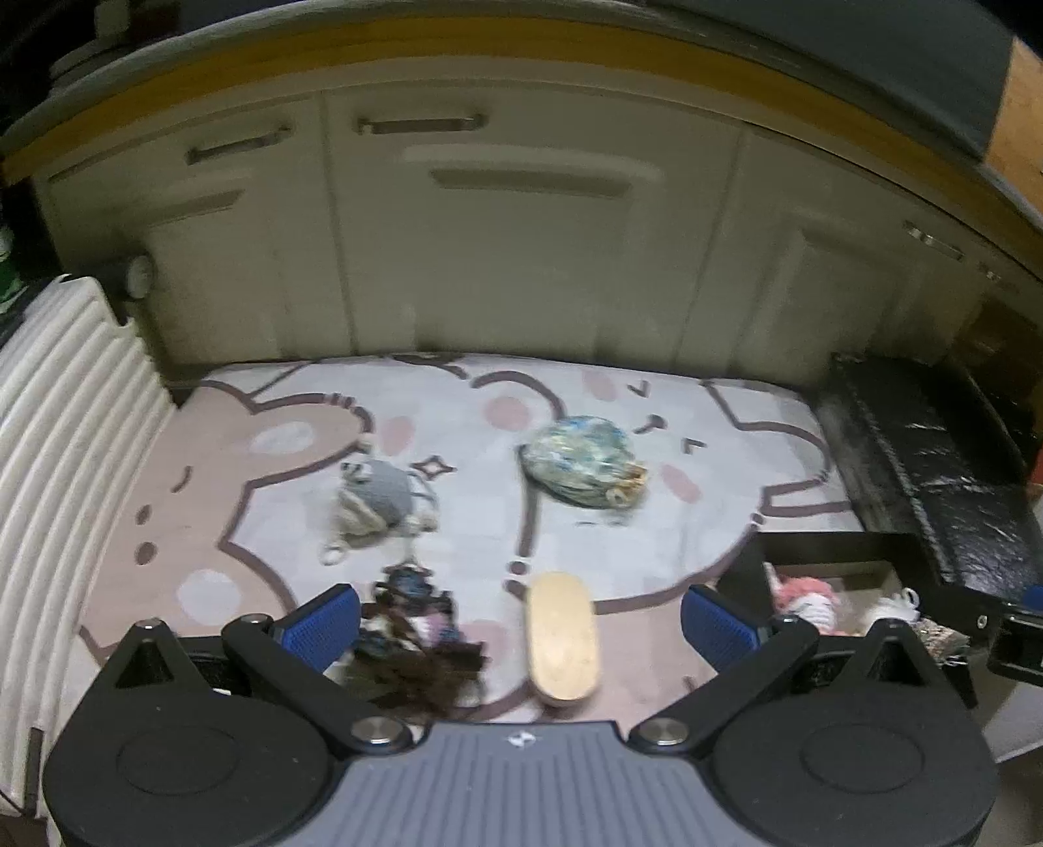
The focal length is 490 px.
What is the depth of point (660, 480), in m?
0.430
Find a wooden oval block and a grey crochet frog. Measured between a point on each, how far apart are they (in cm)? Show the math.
Wooden oval block: at (559, 610), depth ≈ 31.8 cm
Grey crochet frog: at (382, 498), depth ≈ 34.4 cm
Gap across the image ≈ 14.5 cm
Depth gap = 34.4 - 31.8 = 2.6 cm
Total distance = √(gap across the image² + depth gap²) = √(14.5² + 2.6²) = 14.7 cm
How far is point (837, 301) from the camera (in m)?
0.441
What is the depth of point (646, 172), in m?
0.349
